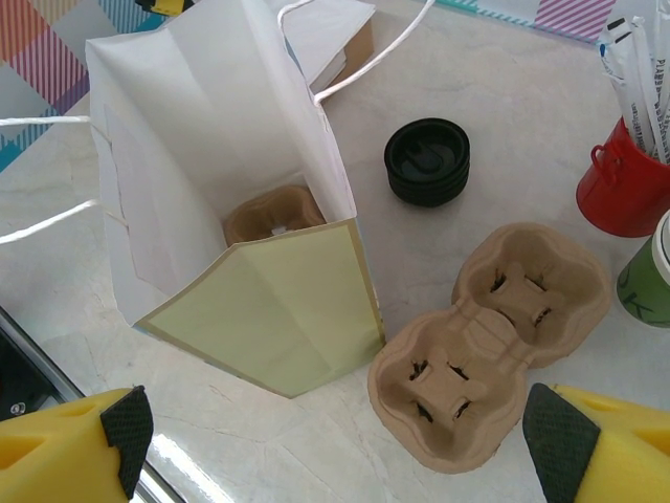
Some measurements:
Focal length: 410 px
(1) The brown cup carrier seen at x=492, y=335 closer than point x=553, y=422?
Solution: No.
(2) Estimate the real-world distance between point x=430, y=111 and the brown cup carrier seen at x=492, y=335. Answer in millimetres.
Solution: About 330 millimetres, straight-line.
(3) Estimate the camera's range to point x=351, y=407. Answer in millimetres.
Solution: Depth: 396 millimetres.
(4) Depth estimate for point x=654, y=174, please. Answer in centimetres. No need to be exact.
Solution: Close to 34 centimetres.
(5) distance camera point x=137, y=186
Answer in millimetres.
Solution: About 252 millimetres.
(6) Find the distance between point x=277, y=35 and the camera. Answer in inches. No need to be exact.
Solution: Somewhere near 10 inches.
